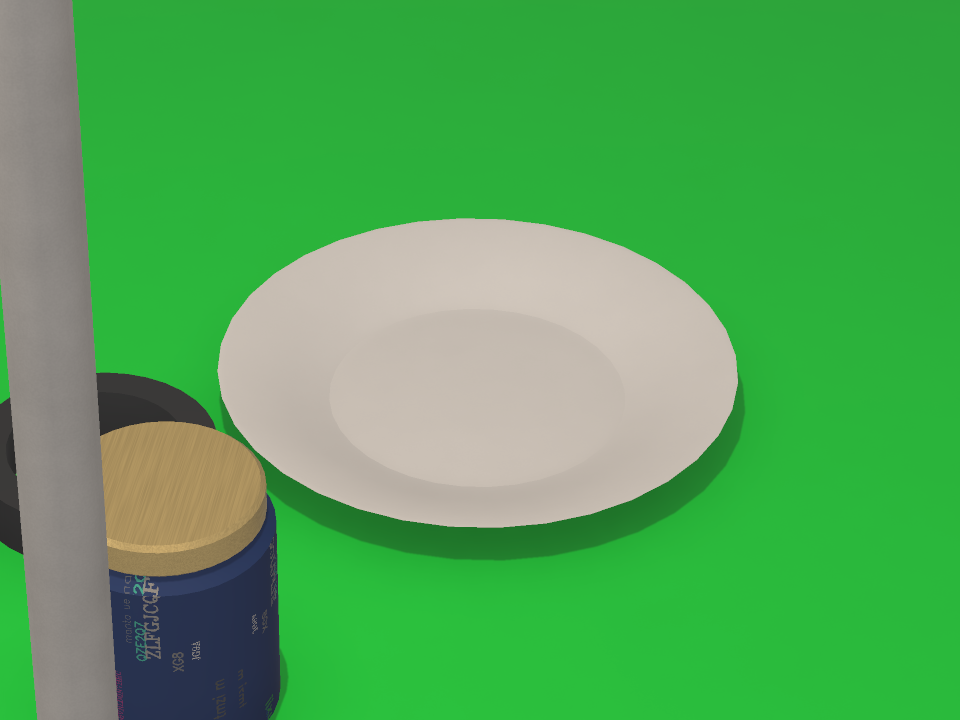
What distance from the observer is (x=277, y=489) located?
55.85 inches

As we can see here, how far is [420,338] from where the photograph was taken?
4.931 feet

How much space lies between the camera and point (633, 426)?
4.752ft

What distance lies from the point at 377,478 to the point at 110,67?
379 mm

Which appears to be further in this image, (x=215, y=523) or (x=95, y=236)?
(x=95, y=236)

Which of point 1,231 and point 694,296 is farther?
point 694,296

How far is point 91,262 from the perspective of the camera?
1.55 m

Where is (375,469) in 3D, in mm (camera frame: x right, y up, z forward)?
(-45, -47, 1421)

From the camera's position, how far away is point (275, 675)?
1.29 meters

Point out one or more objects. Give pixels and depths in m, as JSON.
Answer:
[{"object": "plate", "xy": [477, 373], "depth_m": 1.482}]

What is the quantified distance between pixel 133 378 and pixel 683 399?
0.795 feet

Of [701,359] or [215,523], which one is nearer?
[215,523]

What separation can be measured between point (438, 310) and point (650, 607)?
223 mm

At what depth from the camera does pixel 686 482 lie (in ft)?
4.68

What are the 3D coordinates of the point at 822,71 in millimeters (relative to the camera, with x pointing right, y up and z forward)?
(178, 150, 1706)

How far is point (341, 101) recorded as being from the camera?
5.493 ft

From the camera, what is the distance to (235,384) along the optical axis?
1446 millimetres

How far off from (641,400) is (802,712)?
0.20 meters
